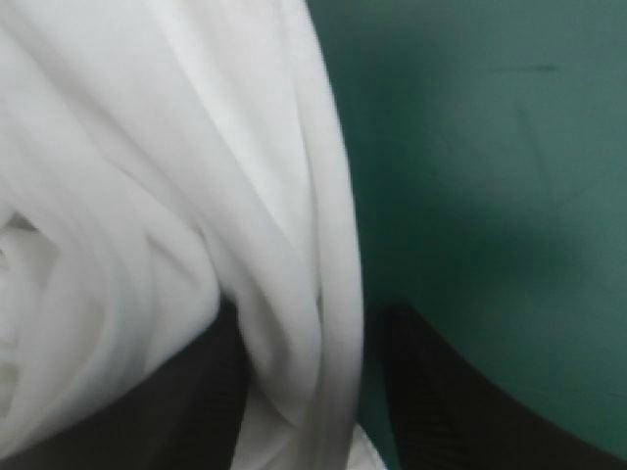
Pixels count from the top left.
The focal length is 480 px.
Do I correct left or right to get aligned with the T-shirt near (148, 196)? left
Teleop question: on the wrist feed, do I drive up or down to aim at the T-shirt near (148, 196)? up
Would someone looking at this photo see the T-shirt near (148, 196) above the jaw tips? yes
